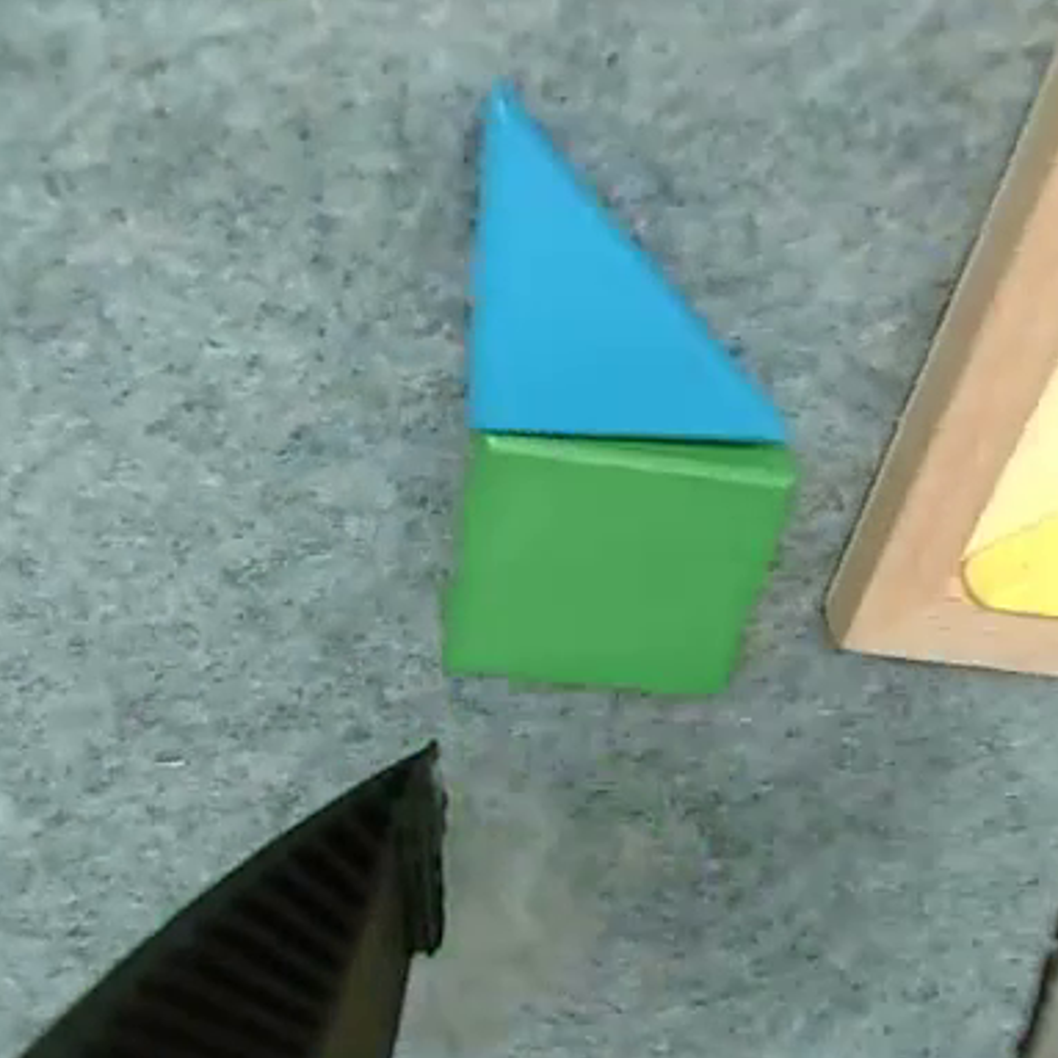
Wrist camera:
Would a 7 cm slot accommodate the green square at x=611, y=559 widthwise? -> yes
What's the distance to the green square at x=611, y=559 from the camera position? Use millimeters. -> Its depth is about 140 mm.
